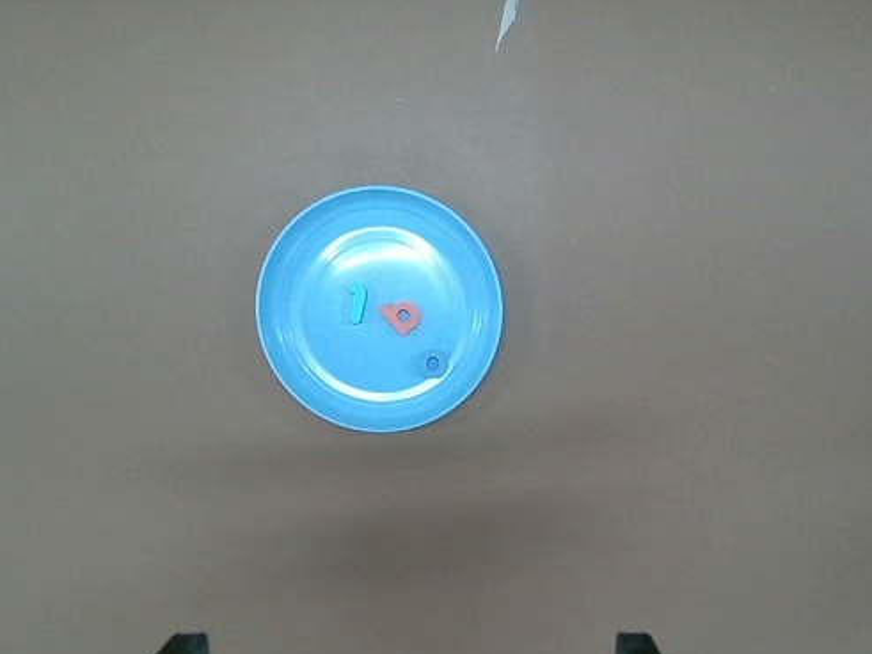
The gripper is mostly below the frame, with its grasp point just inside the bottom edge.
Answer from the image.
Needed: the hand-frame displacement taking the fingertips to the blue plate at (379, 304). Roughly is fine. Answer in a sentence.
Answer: The blue plate is 6 cm to the left, 9 cm up and 42 cm forward.
